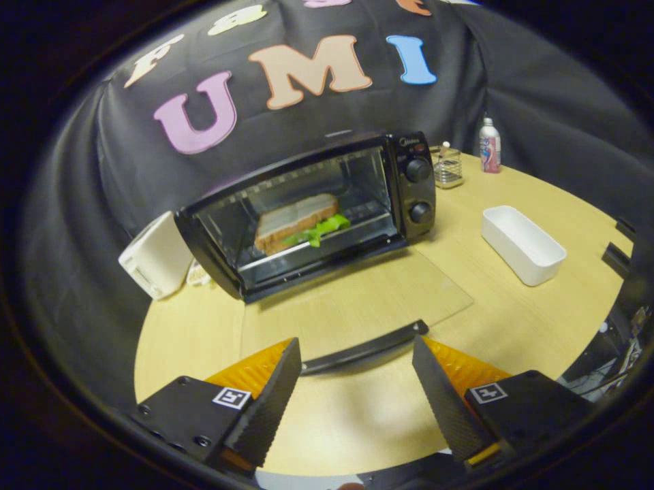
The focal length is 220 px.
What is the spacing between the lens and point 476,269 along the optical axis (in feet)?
0.852

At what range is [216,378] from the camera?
0.080 m

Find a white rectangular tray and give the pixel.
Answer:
(523, 245)

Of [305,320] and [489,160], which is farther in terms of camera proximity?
[489,160]

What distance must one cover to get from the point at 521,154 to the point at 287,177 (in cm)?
105.5

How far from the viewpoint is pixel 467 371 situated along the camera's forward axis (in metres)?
0.075

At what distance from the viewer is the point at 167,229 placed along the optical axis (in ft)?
1.517

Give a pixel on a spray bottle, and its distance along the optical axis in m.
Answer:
(489, 146), 0.442 m

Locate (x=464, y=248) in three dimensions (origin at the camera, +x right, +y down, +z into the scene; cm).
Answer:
(21.2, 0.5, 30.0)

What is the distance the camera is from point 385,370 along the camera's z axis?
0.616 feet

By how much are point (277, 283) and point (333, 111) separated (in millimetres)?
615

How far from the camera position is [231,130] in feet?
1.823

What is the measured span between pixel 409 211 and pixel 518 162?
0.928 meters

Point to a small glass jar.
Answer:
[448, 167]

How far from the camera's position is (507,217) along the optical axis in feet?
0.904

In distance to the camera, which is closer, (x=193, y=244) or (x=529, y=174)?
(x=193, y=244)

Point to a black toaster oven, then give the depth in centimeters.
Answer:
(407, 184), 26.9 centimeters

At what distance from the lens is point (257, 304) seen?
318 mm

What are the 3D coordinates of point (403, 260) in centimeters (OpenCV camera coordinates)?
(11.2, 2.6, 31.3)

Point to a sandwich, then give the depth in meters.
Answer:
(295,223), 0.281 meters

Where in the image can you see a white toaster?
(152,262)

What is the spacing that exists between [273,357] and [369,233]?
0.246 meters

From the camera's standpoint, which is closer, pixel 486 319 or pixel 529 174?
pixel 486 319
